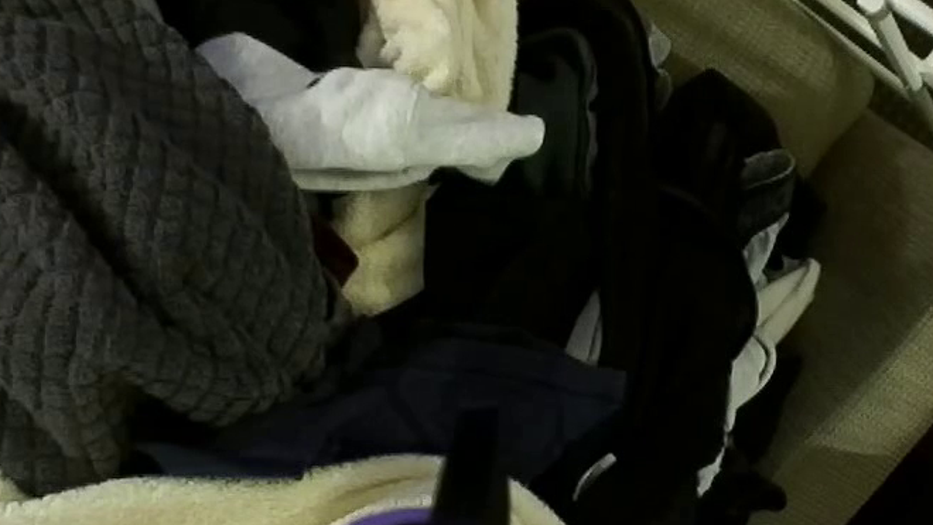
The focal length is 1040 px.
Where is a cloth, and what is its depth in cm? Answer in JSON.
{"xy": [366, 129], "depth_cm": 59.7}
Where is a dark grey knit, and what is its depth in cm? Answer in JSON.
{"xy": [89, 278], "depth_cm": 47.0}
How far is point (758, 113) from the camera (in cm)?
93.0
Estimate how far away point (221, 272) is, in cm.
51.9
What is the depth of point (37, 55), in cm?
51.5
